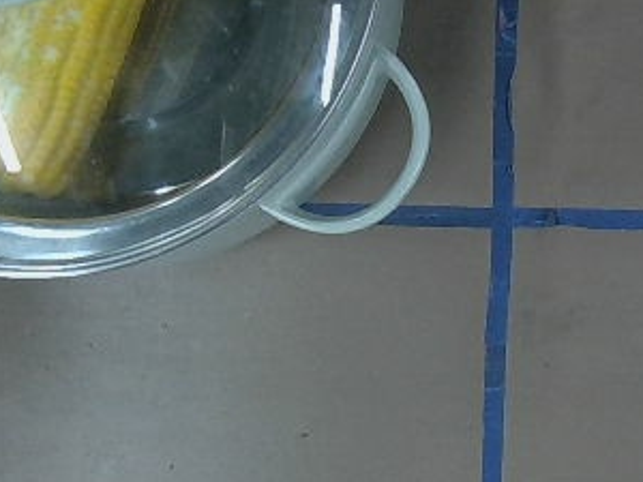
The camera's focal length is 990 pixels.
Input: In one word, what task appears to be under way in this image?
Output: Cooking
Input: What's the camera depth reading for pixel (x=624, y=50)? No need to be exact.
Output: 461 mm
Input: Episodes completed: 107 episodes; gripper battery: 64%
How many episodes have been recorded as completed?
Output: A total of 107 episodes have been completed.
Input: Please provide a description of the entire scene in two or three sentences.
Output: A rounded pot with a transparent cover occupies the upper left of the view, and a yellow, ridged item resembling corn is visible inside it. A pale, curved handle projects from the side of the pot. The pot rests on a plain greyish-brown surface marked with crossing strips of blue tape.
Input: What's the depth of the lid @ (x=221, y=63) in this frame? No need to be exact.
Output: 436 mm
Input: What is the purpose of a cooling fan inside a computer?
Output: A cooling fan moves air through the computer to carry heat away from its components.
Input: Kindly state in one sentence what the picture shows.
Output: The picture shows part of a covered pot containing a yellow item that resembles corn, placed on a greyish-brown surface marked with blue tape.
